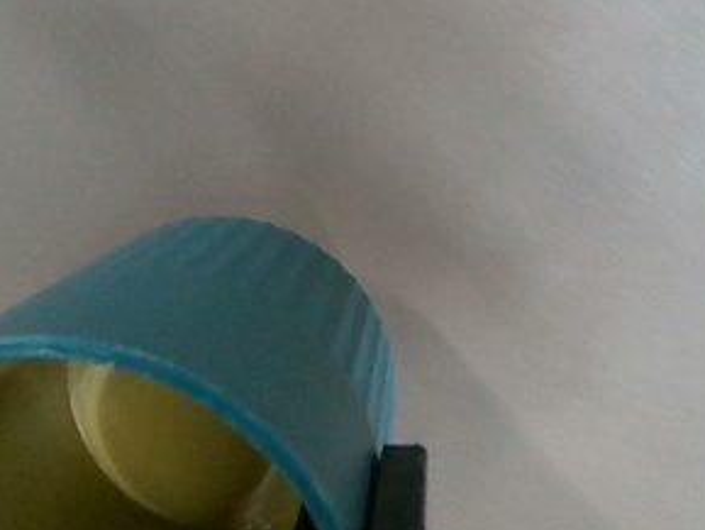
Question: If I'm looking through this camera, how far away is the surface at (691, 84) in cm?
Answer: 22.2 cm

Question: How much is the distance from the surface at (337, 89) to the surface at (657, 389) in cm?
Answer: 11.2 cm

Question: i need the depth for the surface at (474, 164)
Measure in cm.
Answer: 23.6 cm

